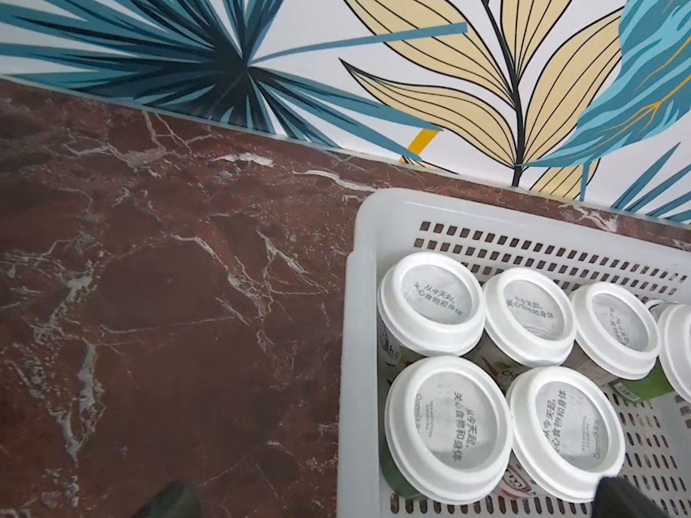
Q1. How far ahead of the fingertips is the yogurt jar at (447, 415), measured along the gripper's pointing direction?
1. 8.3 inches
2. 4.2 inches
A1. 2

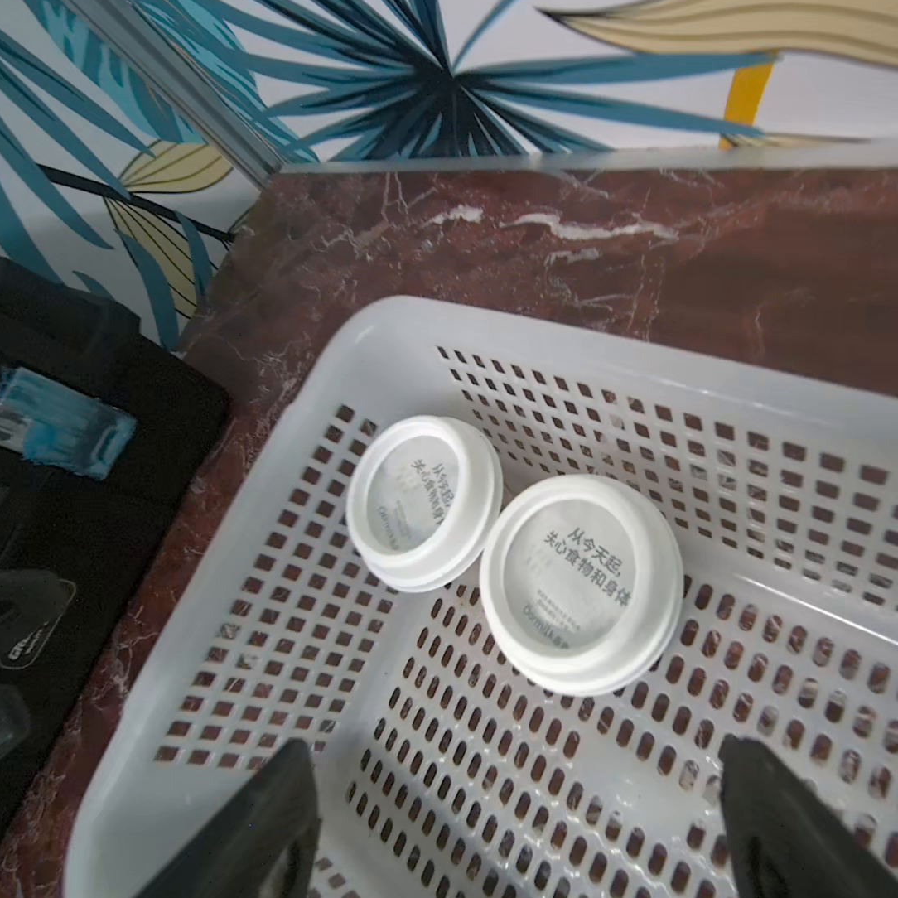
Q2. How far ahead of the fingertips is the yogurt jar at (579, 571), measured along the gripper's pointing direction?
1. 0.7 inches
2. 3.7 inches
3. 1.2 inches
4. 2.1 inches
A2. 2

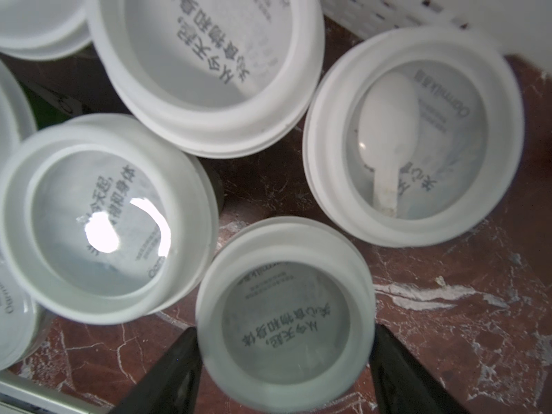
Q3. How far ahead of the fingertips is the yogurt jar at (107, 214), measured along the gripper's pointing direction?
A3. 0.6 inches.

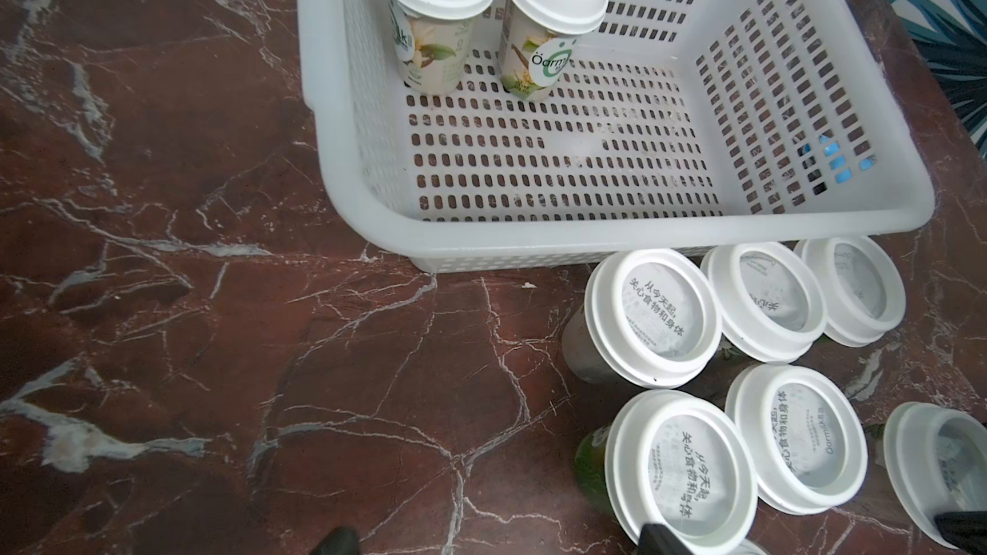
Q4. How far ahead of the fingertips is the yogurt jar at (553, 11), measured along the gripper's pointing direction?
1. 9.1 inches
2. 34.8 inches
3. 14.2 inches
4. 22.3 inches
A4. 1

